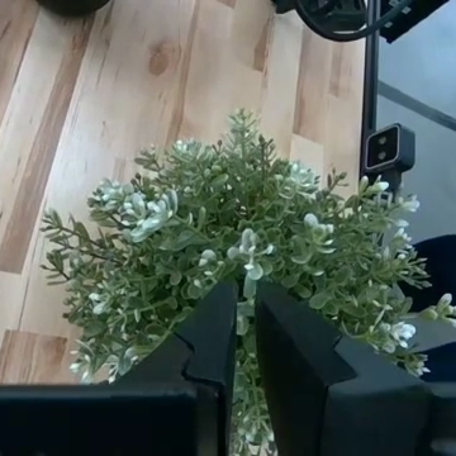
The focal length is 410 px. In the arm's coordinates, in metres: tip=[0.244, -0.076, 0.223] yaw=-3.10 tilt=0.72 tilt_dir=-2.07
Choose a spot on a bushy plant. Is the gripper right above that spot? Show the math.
Bushy plant: pixel (227, 214)
Spot straight below the gripper: (163, 316)
Gap right in the picture ≈ 0.022 m
Gap up in the picture ≈ 0.043 m
Picture right, in the arm's axes = (cos(yaw), sin(yaw)) = (cos(-3.10), sin(-3.10)) = (-0.999, -0.042)
Picture up, in the arm's axes = (-sin(yaw), cos(yaw)) = (0.042, -0.999)
Move = gap right · picture right + gap up · picture up = 0.022 · (-0.999, -0.042) + 0.043 · (0.042, -0.999) = (-0.020, -0.044) m
Goal = tip + move = (0.244, -0.076) + (-0.020, -0.044) = (0.224, -0.120) m
Distance to move = √((-0.020)² + (-0.044)²) = 0.048 m
Lined up (within 0.02 m)? 0.048 ≥ 0.02, so no
